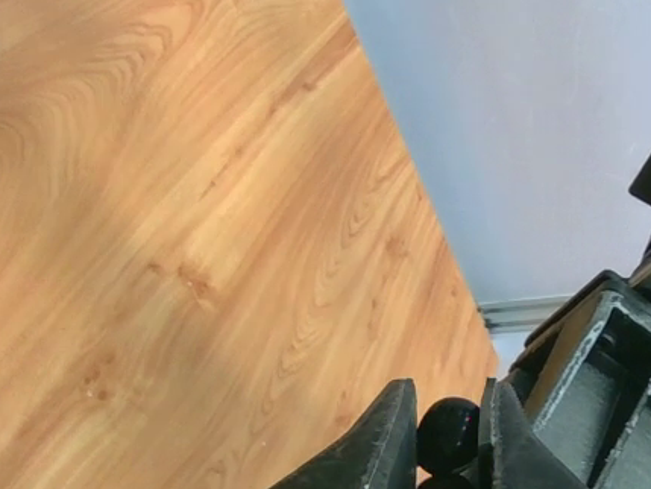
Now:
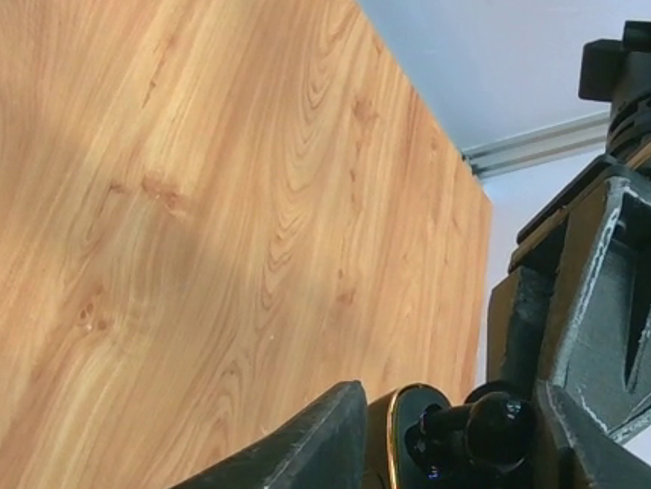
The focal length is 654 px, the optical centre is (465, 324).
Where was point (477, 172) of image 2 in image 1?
[489, 326]
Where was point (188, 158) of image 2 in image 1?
[227, 255]
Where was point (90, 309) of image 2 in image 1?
[96, 376]
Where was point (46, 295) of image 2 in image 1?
[58, 353]
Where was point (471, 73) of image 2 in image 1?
[499, 234]
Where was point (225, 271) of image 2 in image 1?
[234, 368]
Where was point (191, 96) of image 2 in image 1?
[244, 201]
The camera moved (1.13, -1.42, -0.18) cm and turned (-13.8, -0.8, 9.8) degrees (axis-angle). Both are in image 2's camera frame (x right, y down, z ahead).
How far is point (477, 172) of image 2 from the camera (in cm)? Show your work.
Same point in image 1: (489, 326)
Lens distortion: small
Without the rotation = (489, 326) rotated by (13.8, 0.8, -9.8) degrees = (485, 161)
Parallax in y = 161 - 172 = -11 px
Pixels from centre = 161 - 324 = -163 px
Depth = (focal length * move down - pixels from centre * move ahead) / parallax = (654 * (-1.42) - (-163) * (-0.18)) / (-11) = (-928.68 - 29.34) / (-11) = -958.02 / (-11) = 87.1 cm
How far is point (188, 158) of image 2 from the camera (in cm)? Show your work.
Same point in image 1: (227, 255)
Lens distortion: small
Without the rotation = (227, 255) rotated by (13.8, 0.8, -9.8) degrees = (204, 134)
Parallax in y = 134 - 158 = -24 px
Pixels from centre = 134 - 324 = -190 px
Depth = (focal length * move down - pixels from centre * move ahead) / parallax = (654 * (-1.42) - (-190) * (-0.18)) / (-24) = (-928.68 - 34.2) / (-24) = -962.88 / (-24) = 40.1 cm
